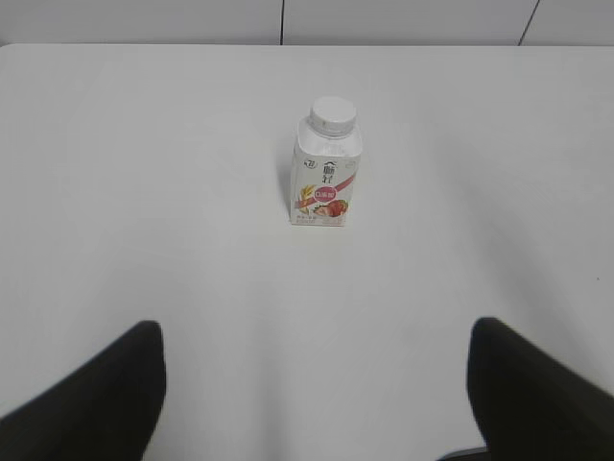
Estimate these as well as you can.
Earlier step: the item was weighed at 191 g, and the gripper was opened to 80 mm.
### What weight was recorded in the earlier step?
The recorded weight was 191 g.

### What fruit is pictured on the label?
Strawberries

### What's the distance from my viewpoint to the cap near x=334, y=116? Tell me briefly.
Roughly 393 mm from the viewpoint.

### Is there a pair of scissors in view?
No

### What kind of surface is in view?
A plain white surface

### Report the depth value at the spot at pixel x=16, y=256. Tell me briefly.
Looks like 414 mm.

